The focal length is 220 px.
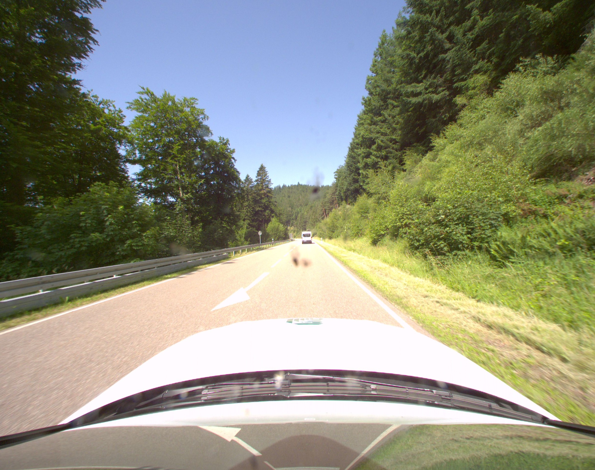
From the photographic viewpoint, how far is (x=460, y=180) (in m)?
9.77

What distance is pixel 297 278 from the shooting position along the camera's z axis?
831cm

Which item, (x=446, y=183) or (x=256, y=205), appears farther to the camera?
(x=256, y=205)

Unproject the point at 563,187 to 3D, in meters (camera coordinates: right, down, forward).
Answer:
(8.19, -1.44, 6.96)

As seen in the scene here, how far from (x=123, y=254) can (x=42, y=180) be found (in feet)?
23.3

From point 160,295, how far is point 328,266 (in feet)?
24.2

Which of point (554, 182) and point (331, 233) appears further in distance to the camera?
point (331, 233)

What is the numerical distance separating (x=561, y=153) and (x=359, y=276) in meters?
7.80

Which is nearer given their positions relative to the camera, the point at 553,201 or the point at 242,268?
the point at 553,201

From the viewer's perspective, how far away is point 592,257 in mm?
4518

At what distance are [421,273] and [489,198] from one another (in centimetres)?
343

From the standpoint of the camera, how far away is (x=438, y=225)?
884 centimetres

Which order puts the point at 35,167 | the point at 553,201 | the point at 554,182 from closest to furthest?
the point at 553,201
the point at 554,182
the point at 35,167

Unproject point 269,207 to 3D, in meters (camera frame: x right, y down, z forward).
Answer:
(-11.49, -9.31, 78.94)

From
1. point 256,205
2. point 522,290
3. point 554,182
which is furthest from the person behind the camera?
point 256,205

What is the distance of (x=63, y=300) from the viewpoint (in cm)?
559

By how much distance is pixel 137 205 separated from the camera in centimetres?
1150

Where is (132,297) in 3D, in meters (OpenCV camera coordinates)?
(-4.54, 1.70, 5.97)

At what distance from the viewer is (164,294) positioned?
6.17 meters

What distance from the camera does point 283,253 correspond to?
20468mm

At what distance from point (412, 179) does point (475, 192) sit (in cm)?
893

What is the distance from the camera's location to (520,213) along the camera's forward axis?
7525 mm

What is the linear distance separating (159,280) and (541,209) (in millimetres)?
13373
